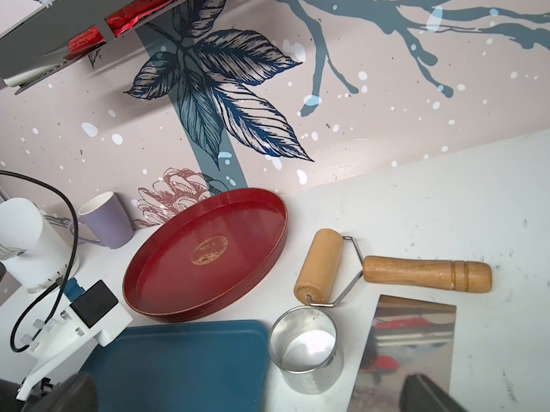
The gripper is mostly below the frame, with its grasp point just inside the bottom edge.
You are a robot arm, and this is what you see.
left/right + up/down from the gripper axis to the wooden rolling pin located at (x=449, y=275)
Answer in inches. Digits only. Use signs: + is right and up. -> 7.7, -4.0
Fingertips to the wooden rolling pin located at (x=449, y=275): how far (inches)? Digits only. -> 11.3
